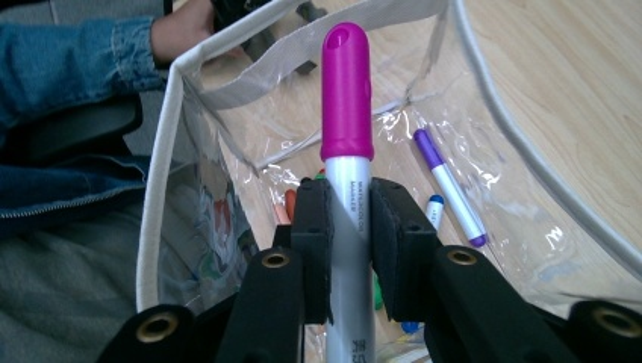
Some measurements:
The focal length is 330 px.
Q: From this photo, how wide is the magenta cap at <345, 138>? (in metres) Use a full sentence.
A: The true width of the magenta cap at <345, 138> is 0.017 m.
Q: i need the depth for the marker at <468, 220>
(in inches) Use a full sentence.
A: Looking through the camera, the marker at <468, 220> is about 12.7 in away.
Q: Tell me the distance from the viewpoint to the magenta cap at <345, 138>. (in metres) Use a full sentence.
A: The magenta cap at <345, 138> lies at roughly 0.110 m from the camera.
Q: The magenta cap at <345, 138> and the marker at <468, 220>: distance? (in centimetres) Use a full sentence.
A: The direct distance between the magenta cap at <345, 138> and the marker at <468, 220> works out to 25.8 cm.
